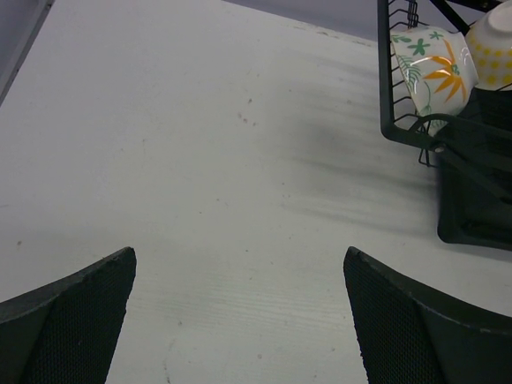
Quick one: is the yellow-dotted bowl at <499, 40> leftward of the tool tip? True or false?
False.
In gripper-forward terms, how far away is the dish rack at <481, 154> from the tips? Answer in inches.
Approximately 6.9 inches.
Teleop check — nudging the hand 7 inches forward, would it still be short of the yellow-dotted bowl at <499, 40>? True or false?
True.
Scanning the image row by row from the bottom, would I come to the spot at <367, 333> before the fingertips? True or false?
True.
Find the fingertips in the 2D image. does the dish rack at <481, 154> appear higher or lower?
The dish rack at <481, 154> is higher in the 2D image.
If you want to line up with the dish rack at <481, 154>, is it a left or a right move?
From what I can see, right.
